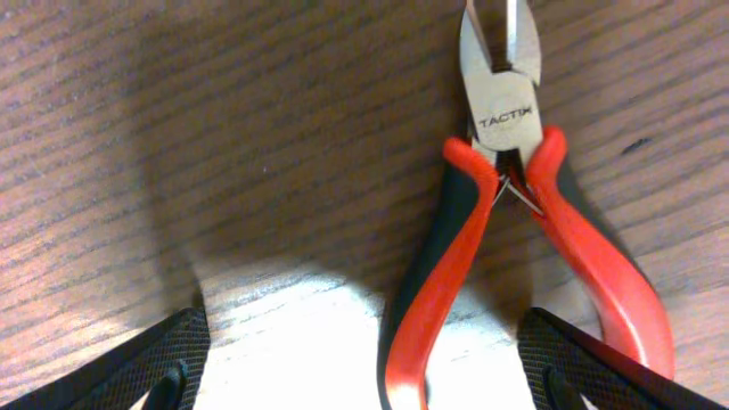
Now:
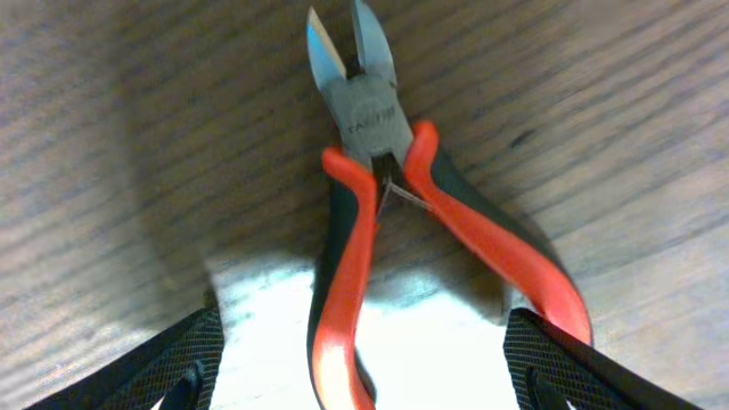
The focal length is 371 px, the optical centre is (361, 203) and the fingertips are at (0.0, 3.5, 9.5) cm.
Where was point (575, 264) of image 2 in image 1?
[671, 281]
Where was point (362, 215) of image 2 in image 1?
[481, 209]
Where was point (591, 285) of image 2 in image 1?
[685, 305]
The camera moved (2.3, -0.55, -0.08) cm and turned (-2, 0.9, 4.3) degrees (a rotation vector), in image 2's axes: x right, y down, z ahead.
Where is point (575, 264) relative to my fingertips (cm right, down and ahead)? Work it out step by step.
Match in image 1: (671, 281)
Lens distortion: small
With the camera's turn undone = (671, 281) rotated by (2, -0.9, -4.3) degrees = (664, 244)
Shift in x = 664 − 575 = 89 px
Pixels from centre = 664 − 361 = 303 px
Depth = (focal length × move right − pixels from centre × move ahead) / shift = (371 × 2.3 − 303 × (-0.08)) / 89 = (853.3 − (-24.24)) / 89 = 877.54 / 89 = 9.9 cm
Right of the camera = (x − centre x) × depth / focal length = (575 − 361) × 9.9 / 371 = 5.7 cm
Down from the camera = (y − centre y) × depth / focal length = (264 − 203) × 9.9 / 371 = 1.6 cm
From the fingertips = (right, down, depth) − fingertips = (5.7, 1.6, 9.9) − (0.0, 3.5, 9.5) = (5.7, -1.9, 0.4) cm
Between the fingers? no
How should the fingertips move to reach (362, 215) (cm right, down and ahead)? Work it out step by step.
Match in image 1: (481, 209)
Lens distortion: small
With the camera's turn undone = (481, 209) rotated by (2, -0.9, -4.3) degrees = (474, 187)
Shift in x = 474 − 362 = 112 px
Pixels from centre = 474 − 361 = 113 px
Depth = (focal length × move right − pixels from centre × move ahead) / shift = (371 × 2.3 − 113 × (-0.08)) / 112 = (853.3 − (-9.04)) / 112 = 862.34 / 112 = 7.7 cm
Right of the camera = (x − centre x) × depth / focal length = (362 − 361) × 7.7 / 371 = 0.0 cm
Down from the camera = (y − centre y) × depth / focal length = (215 − 203) × 7.7 / 371 = 0.2 cm
From the fingertips = (right, down, depth) − fingertips = (0.0, 0.2, 7.7) − (0.0, 3.5, 9.5) = (0.0, -3.3, -1.8) cm
Between the fingers? no
